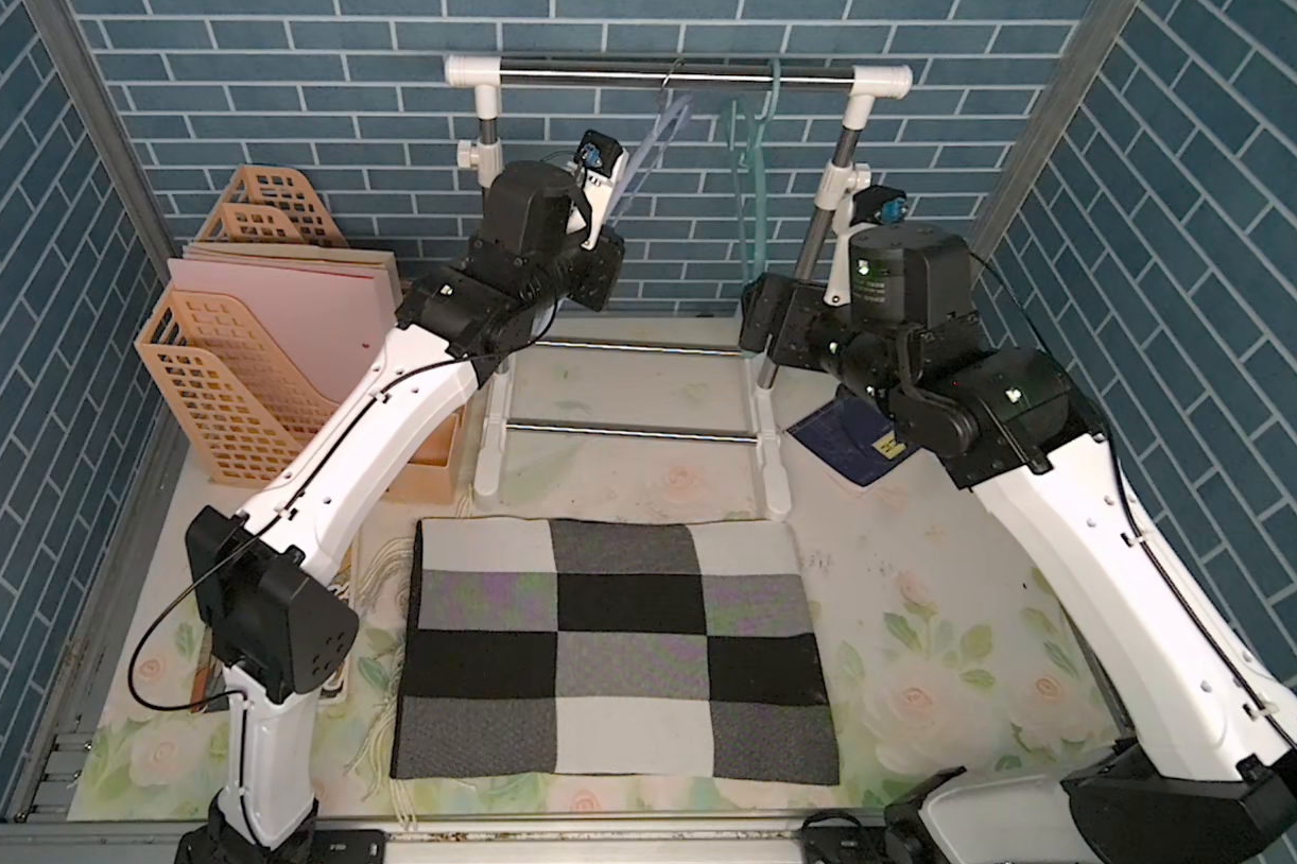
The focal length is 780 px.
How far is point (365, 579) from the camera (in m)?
0.944
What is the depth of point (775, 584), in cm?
92.9
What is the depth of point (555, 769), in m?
0.805
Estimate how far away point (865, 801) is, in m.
0.800
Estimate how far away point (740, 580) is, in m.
0.923
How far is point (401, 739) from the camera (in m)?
0.808
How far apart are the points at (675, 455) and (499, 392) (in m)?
0.258
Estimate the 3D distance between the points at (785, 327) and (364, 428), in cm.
32.9
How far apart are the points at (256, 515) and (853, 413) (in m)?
0.881
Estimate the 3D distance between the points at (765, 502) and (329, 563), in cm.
63.5
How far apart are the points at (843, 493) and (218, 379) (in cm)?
79.2
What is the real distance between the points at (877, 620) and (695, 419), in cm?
34.2
